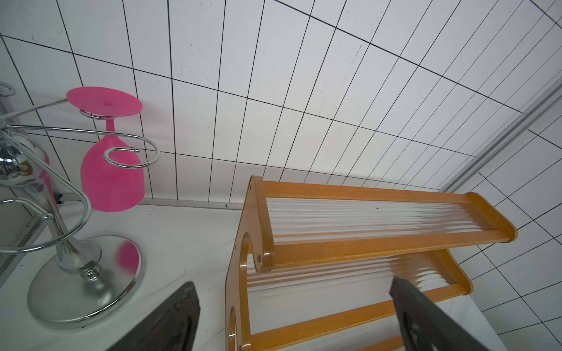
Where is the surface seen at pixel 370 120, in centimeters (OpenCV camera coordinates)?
(20.3, -13.5, 50.4)

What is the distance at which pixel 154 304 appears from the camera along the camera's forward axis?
35.8 centimetres

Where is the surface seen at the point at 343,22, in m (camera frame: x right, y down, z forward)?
(0.093, -0.257, 0.353)

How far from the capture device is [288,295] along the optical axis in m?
0.45

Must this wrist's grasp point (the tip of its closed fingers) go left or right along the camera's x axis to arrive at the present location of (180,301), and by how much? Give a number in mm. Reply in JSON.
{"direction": "left", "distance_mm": 46}

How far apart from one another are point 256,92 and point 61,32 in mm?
298

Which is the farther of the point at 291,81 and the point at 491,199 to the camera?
the point at 491,199

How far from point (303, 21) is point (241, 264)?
0.38m

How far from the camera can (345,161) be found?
22.84 inches

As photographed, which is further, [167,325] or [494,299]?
[494,299]

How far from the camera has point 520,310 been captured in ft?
1.85

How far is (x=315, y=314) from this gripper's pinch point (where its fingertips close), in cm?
41.8

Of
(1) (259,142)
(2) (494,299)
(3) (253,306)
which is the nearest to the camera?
(3) (253,306)

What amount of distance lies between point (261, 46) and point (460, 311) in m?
0.83

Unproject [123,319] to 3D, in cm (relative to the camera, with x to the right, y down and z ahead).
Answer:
(-28.3, 22.6, 33.2)

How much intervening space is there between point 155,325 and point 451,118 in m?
0.73

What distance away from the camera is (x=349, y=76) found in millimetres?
419

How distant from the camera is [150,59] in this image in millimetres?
337

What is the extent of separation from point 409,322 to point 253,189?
17.9cm

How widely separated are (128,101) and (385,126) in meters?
0.54

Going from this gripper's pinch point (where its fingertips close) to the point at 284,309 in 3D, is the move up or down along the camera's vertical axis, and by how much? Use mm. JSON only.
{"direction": "down", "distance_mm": 216}

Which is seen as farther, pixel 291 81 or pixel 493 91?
pixel 493 91

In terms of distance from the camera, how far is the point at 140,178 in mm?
345

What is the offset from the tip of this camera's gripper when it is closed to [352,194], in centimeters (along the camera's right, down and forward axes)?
(9.6, -2.4, 21.3)

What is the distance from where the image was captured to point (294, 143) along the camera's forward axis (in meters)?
0.50

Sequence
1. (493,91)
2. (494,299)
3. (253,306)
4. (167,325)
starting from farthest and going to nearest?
(494,299) > (493,91) > (253,306) > (167,325)

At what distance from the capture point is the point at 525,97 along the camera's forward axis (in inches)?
22.03
